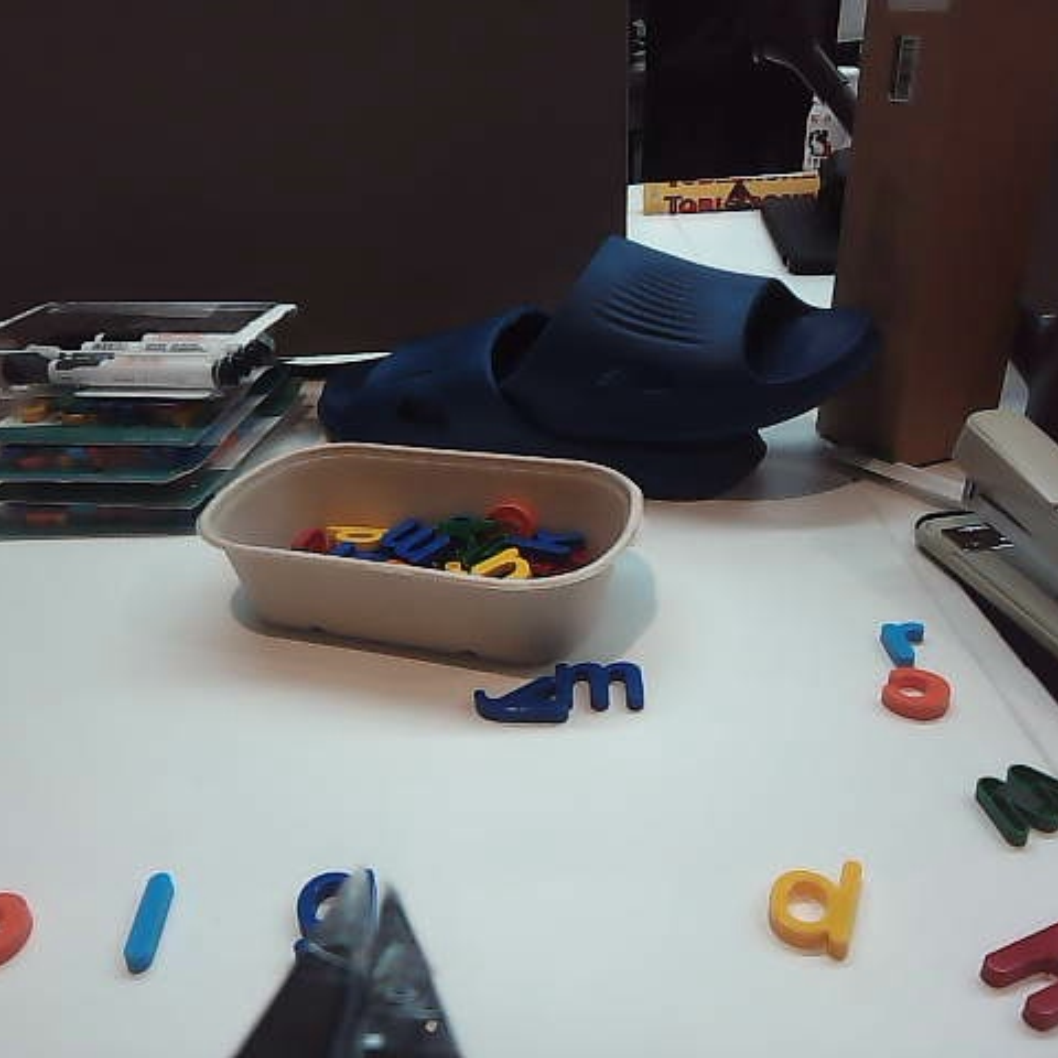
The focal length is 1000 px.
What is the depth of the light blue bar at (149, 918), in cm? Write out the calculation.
Physical size ≈ 3.2 cm
Opposite edges: (132, 973), (165, 873)
Apparent size = √((165 - 132)² + (973 - 873)²) = 105 px
Depth = focal length · physical size / apparent size = 1000 · 3.2 / 105 = 30.5 cm
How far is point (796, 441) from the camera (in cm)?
58.0
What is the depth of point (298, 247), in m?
0.682
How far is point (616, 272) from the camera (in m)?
0.518
